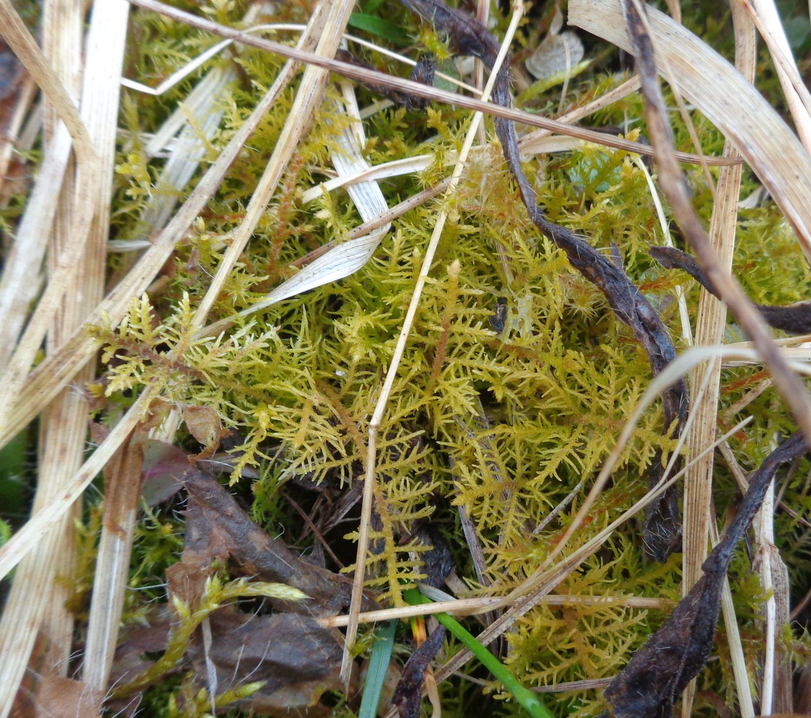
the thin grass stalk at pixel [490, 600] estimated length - 0.034 metres
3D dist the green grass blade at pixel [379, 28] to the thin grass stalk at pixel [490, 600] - 0.063 metres
